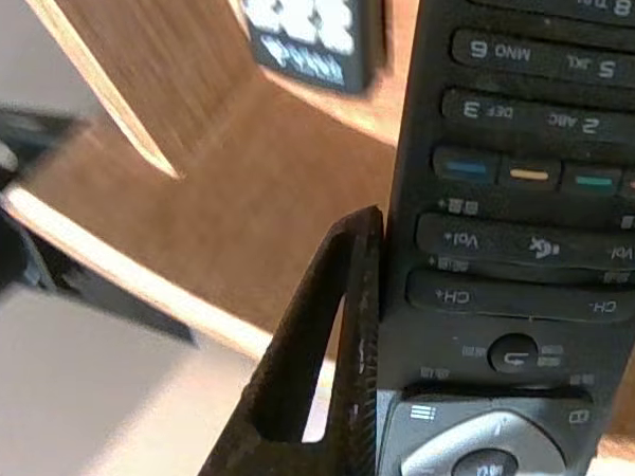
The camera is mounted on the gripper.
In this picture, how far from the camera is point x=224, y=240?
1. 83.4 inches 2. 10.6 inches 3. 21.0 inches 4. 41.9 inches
2
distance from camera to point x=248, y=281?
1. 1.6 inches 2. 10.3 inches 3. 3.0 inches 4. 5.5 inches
2
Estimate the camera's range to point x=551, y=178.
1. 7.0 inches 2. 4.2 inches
2
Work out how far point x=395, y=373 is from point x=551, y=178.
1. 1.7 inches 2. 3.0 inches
1
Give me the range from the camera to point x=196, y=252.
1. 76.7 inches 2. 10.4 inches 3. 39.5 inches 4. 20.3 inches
2
